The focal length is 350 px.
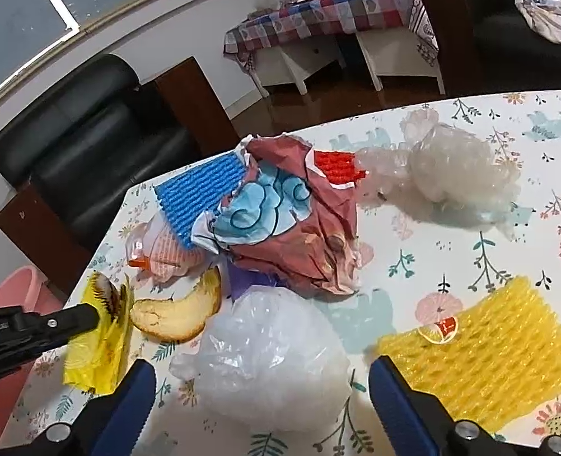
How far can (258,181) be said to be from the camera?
5.92 inches

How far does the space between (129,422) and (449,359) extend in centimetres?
11.7

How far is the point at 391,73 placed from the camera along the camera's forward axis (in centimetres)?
147.0

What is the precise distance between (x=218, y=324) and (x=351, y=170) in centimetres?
14.9

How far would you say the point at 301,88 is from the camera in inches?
76.31

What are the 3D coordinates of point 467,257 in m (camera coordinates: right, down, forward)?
(0.099, 0.013, 0.163)

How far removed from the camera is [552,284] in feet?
0.419

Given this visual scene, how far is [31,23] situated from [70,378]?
1916 millimetres

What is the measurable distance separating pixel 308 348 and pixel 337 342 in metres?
0.015

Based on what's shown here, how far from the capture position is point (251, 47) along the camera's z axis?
187.5cm

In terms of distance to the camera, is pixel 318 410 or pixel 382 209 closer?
pixel 318 410

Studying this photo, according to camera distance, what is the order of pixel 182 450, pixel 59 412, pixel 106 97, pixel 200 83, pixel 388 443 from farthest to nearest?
1. pixel 106 97
2. pixel 200 83
3. pixel 59 412
4. pixel 182 450
5. pixel 388 443

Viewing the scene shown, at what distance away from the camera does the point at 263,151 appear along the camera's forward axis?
0.500 ft

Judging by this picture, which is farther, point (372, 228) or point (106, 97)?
point (106, 97)

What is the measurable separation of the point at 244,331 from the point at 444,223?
0.133m

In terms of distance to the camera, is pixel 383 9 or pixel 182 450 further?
pixel 383 9

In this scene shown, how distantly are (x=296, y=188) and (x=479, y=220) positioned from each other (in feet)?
0.356

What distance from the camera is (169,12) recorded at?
1.651 metres

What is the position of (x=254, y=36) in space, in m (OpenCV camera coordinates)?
(-0.137, -1.125, 1.794)

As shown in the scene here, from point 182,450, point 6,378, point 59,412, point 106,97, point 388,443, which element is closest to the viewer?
point 388,443

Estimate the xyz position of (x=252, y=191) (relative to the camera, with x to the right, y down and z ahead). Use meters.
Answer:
(-0.012, -0.015, 0.147)

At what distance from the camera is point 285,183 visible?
0.161 metres

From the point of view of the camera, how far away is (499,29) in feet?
2.805
